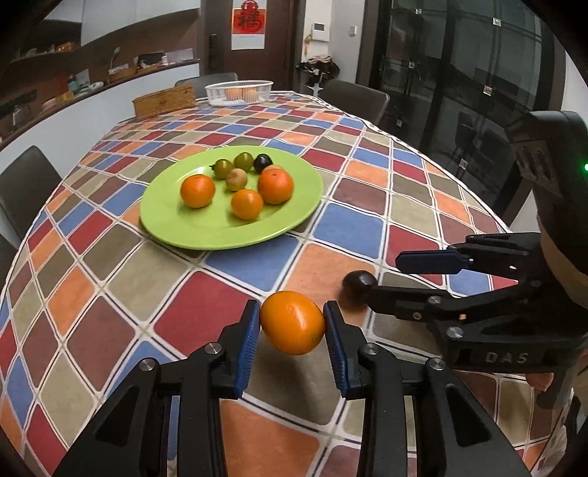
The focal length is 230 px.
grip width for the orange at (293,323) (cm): 3.0
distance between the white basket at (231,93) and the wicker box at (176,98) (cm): 24.5
